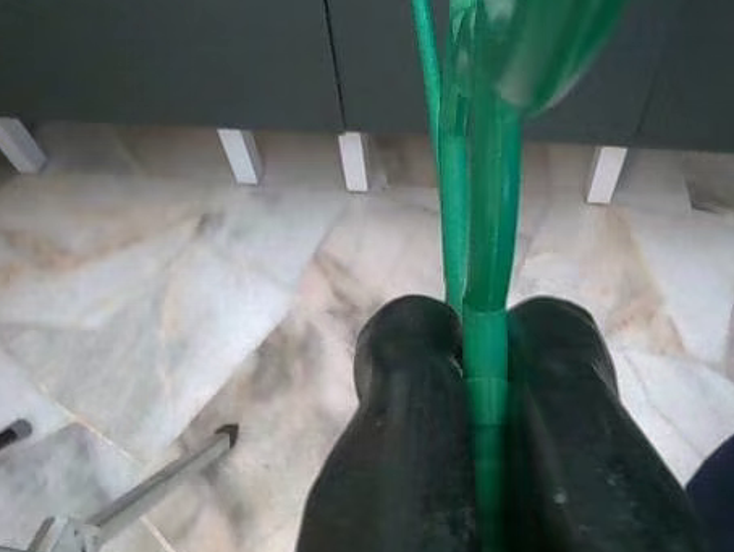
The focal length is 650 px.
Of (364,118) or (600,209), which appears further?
(600,209)

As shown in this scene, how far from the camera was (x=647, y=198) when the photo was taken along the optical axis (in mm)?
1022

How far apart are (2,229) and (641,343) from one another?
41.16 inches

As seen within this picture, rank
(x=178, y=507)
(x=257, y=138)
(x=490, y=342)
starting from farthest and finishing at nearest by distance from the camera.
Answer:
1. (x=257, y=138)
2. (x=178, y=507)
3. (x=490, y=342)

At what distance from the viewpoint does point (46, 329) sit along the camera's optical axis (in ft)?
3.32

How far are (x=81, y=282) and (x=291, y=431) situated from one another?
0.44m

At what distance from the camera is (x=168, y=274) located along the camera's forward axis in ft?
3.44

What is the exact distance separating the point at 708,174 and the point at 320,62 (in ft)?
2.21

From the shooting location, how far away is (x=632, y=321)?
903mm

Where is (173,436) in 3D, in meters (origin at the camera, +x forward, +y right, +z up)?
(0.889, -0.259, -0.217)

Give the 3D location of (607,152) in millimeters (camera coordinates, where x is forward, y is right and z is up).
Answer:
(916, 348, 178)

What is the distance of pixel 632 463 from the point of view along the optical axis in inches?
2.43

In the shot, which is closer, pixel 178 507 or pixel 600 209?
pixel 178 507

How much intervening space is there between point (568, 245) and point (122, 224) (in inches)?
28.82

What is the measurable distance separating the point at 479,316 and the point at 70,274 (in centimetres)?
109.8

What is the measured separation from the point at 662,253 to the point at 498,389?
0.98m

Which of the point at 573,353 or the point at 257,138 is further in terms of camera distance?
the point at 257,138

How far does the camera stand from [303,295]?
999 millimetres

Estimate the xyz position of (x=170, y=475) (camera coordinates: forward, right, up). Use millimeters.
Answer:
(722, -215, -219)

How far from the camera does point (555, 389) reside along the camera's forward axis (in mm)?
72

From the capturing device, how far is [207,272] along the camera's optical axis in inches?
41.07

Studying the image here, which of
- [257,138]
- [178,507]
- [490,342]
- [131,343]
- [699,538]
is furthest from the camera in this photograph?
[257,138]

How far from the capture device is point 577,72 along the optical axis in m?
0.07
